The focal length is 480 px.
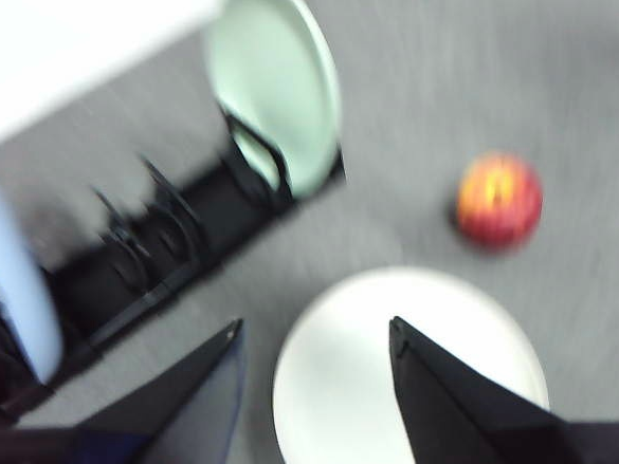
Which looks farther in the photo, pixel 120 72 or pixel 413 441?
pixel 120 72

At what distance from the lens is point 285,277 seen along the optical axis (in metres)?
0.475

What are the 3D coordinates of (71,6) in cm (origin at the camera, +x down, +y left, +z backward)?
(-30.0, 31.6, -65.0)

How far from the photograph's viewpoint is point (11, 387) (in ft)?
1.419

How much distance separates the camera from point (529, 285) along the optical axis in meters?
0.429

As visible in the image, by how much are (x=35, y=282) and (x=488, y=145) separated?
17.93 inches

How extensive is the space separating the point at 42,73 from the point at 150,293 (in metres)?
0.411

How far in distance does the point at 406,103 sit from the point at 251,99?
0.642ft

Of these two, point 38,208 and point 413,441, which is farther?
point 38,208

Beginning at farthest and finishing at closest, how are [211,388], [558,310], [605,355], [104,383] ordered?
1. [104,383]
2. [558,310]
3. [605,355]
4. [211,388]

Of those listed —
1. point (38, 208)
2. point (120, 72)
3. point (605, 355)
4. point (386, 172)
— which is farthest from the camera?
point (120, 72)

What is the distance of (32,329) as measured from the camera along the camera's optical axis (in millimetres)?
345

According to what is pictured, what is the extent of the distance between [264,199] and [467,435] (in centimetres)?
44.5

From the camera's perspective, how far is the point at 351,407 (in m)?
0.385

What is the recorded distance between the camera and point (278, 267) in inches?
19.02

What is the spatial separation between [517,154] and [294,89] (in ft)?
0.824

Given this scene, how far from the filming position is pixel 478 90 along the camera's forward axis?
0.588 meters

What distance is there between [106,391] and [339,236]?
26.0 cm

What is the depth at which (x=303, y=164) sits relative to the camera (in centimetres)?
49.3

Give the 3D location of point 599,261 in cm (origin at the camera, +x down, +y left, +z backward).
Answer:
(2.7, -26.2, -43.2)

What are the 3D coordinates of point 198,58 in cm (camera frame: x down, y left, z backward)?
(-25.7, 16.4, -71.8)

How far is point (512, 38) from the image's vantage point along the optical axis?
0.633m

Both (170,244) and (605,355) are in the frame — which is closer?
(605,355)
